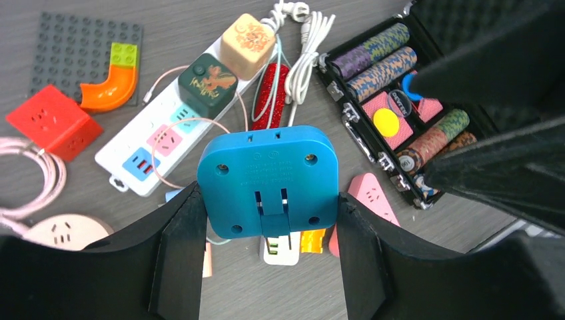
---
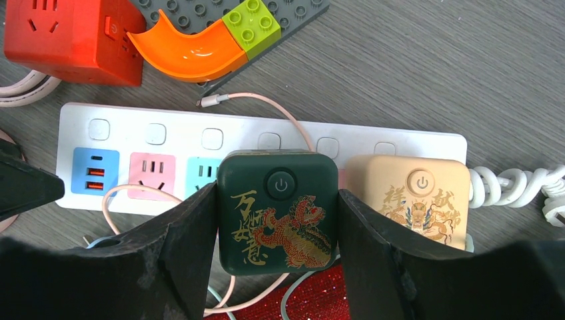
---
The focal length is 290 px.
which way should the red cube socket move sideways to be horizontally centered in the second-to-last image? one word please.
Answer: Right.
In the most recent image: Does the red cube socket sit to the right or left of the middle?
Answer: Left.
